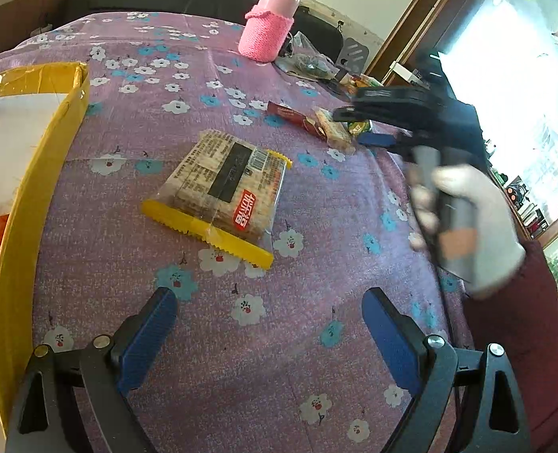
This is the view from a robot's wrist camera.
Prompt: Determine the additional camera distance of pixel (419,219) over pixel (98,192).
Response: about 0.052 m

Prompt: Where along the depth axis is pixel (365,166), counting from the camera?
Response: about 0.290 m

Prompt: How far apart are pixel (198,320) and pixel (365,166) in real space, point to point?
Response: about 0.261 m

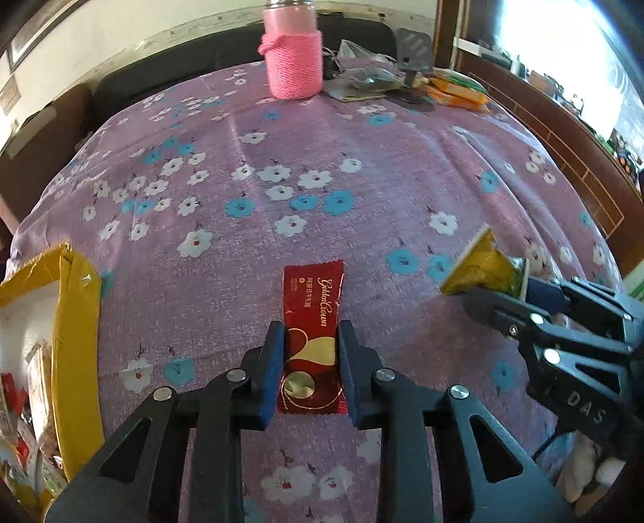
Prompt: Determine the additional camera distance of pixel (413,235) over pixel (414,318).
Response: about 0.031 m

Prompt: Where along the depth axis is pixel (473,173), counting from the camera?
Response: about 0.196 m

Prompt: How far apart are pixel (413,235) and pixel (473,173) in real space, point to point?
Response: about 0.120 m

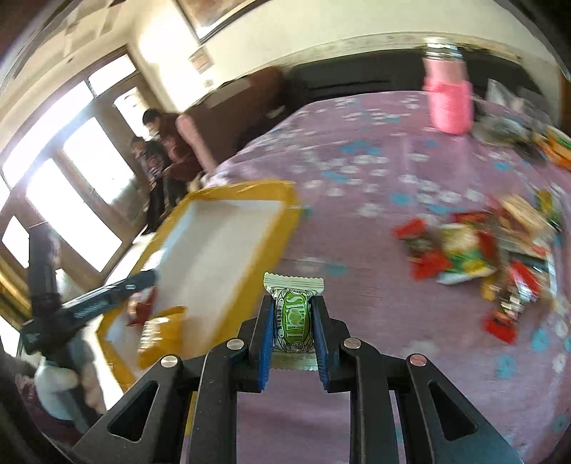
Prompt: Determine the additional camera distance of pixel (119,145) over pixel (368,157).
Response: about 1.718 m

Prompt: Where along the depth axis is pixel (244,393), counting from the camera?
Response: about 0.161 m

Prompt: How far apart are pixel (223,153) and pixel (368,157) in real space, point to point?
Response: about 1.260 m

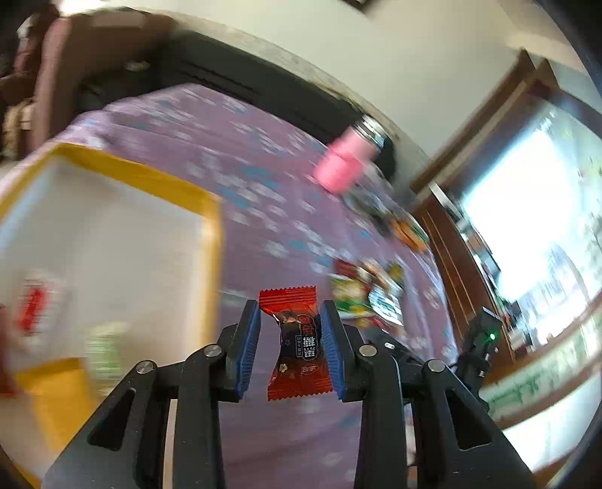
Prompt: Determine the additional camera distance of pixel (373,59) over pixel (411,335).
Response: about 0.795 m

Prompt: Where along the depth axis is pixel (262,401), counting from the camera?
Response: about 0.172 m

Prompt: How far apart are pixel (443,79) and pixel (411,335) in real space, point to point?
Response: about 1.869 m

